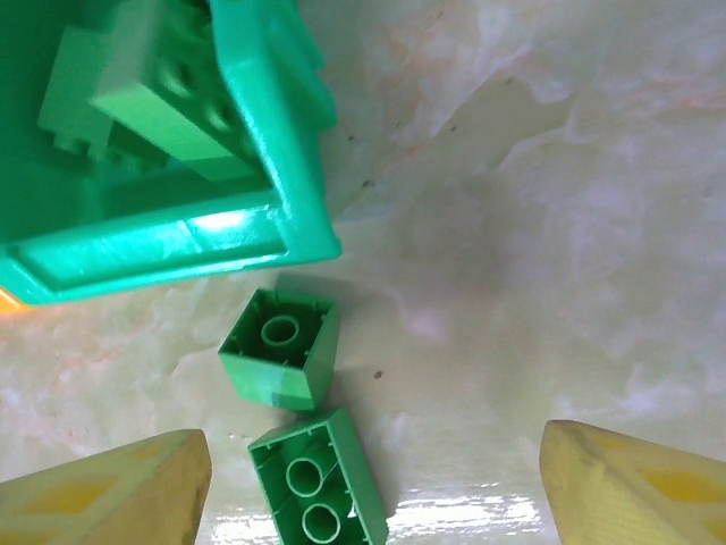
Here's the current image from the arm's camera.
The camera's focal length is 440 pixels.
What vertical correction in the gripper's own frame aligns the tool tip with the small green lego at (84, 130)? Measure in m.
up: 0.053 m
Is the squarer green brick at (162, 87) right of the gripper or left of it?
left
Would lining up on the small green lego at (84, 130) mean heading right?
no
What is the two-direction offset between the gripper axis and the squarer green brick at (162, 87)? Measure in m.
left: 0.054 m, up: 0.068 m
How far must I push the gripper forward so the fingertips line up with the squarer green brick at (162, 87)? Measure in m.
0.052 m
